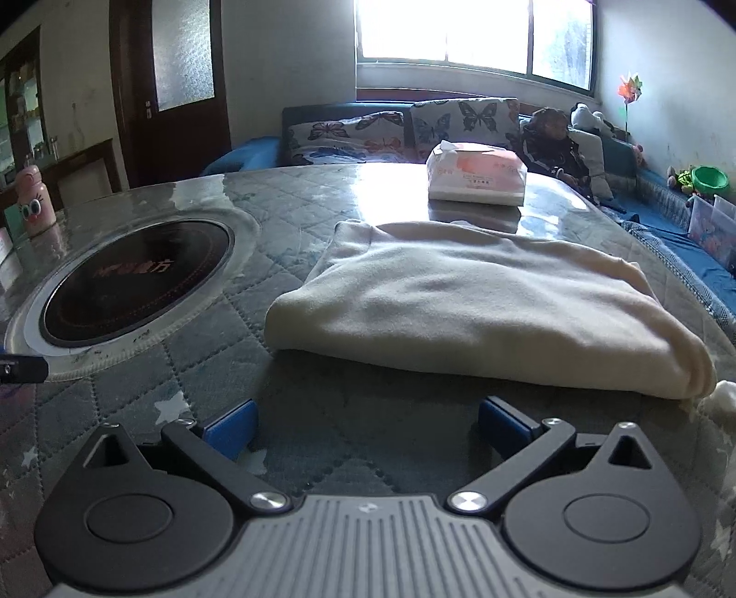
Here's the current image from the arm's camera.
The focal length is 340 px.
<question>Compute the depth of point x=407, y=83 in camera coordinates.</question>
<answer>That's 209.5 centimetres.</answer>
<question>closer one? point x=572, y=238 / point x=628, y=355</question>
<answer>Point x=628, y=355.</answer>
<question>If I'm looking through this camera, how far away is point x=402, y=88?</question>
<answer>Close to 199.1 centimetres.</answer>
